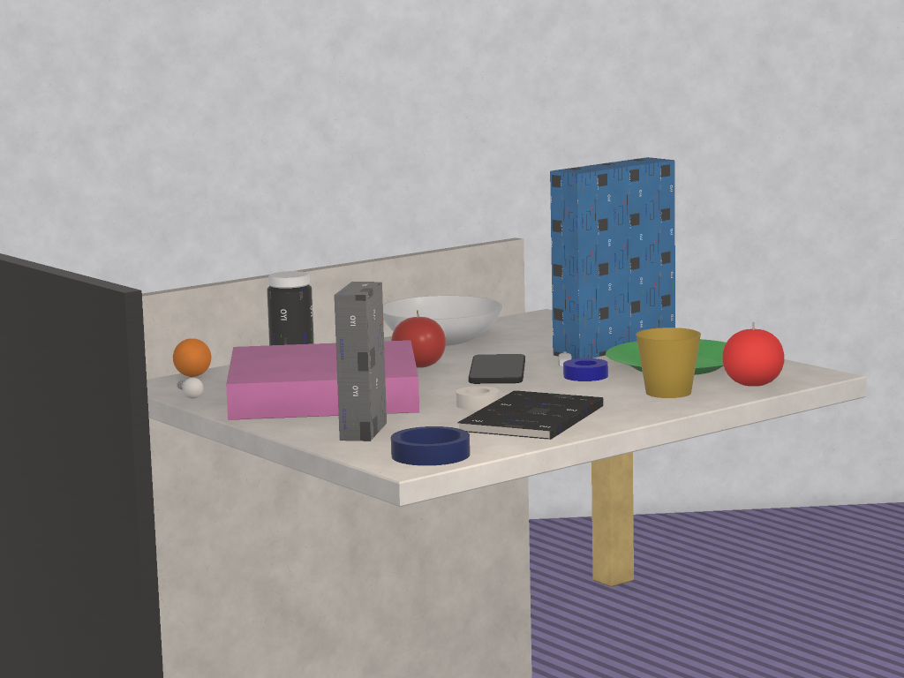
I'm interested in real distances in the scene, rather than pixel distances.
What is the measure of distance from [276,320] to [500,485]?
2.079 ft

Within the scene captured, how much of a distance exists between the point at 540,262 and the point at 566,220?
2244 mm

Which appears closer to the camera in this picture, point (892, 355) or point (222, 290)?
point (222, 290)

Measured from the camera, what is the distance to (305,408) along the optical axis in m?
2.756

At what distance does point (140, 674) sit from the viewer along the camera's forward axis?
2.269 metres

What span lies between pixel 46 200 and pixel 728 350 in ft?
8.819

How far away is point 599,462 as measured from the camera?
481.8 cm

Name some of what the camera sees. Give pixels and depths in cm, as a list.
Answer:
- ball [192, 357]: 297.9 cm

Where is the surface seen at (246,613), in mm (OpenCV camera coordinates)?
(-313, 418, 3248)

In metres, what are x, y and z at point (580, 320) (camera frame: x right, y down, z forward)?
(0.183, -0.026, 3.034)

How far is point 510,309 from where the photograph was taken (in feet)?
11.413

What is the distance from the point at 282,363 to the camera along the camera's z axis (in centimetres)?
285.9

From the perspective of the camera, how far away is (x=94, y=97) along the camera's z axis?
510.2 cm

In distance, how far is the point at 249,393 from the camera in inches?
108.15

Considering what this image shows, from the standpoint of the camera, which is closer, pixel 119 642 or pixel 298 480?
pixel 119 642

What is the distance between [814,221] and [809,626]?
3.850 feet

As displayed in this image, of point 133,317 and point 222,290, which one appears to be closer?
point 133,317

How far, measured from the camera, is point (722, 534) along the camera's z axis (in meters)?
5.228
